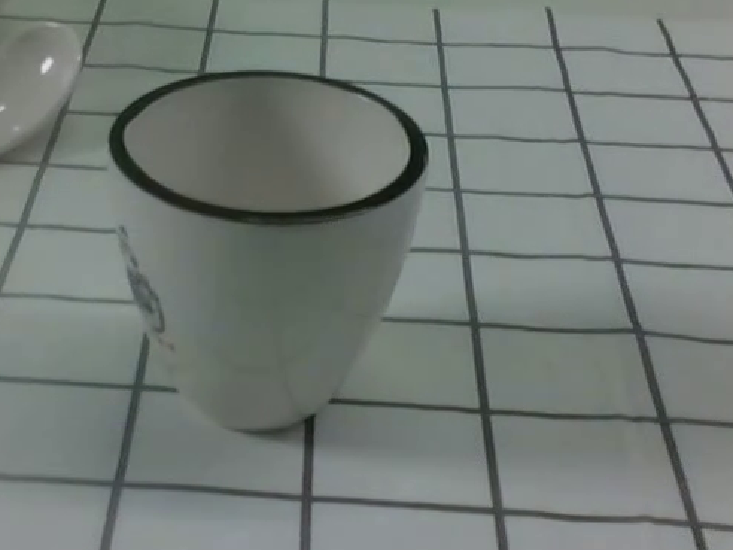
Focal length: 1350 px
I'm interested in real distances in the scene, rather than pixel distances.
The vector from pixel 538,273 to pixel 504,160 has a length of 72 mm.
The distance between the lens and pixel 702,136 is 521 mm.
Of pixel 538,273 and pixel 358,407, the camera is closer to pixel 358,407.
The depth of pixel 2,507 is 324 mm.
Along the camera's viewing axis, pixel 182,228 is 306 mm out.
Looking at pixel 574,301 and pixel 504,160, the camera sits closer to pixel 574,301.
Pixel 574,301 and pixel 182,228 sit about 159 mm from each other.
